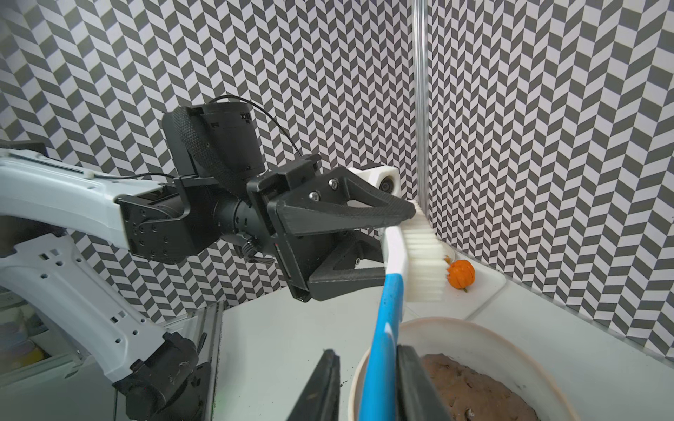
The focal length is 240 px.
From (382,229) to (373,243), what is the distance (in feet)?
0.175

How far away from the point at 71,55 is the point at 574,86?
2.920 ft

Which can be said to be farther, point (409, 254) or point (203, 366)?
point (203, 366)

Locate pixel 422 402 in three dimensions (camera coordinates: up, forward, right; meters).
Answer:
(-0.045, 0.062, 0.018)

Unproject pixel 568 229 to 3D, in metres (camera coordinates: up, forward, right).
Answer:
(-0.020, 0.473, 0.434)

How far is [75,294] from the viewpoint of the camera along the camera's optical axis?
11.27 inches

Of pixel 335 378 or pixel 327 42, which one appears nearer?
pixel 335 378

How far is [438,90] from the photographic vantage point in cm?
68.2

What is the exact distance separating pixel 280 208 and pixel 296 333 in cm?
45.9

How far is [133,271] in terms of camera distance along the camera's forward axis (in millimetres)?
550

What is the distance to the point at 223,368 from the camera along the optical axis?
0.468 m

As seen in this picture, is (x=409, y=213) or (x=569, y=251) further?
(x=569, y=251)

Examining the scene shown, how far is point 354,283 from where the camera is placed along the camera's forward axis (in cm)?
15.5

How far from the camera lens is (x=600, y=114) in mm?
392

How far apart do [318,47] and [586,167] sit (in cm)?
61.6

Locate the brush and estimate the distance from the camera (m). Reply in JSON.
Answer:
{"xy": [392, 292], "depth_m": 0.099}

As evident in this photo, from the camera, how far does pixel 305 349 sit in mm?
484

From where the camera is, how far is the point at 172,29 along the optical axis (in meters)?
0.464
